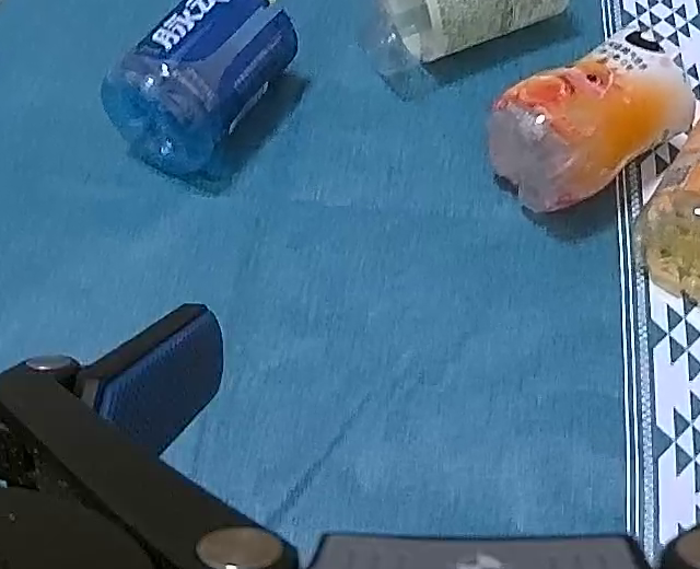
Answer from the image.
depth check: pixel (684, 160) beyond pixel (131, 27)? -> No
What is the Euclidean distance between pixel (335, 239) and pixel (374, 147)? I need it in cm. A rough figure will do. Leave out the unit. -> 6
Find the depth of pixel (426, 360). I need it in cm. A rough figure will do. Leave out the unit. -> 34
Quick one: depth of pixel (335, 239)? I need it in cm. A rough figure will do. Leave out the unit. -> 37
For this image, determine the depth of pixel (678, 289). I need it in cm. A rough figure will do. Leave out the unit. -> 34
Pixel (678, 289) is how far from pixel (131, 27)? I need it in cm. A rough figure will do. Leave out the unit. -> 34
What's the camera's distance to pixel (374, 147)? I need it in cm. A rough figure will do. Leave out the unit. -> 40
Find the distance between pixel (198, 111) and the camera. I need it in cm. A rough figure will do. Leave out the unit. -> 36
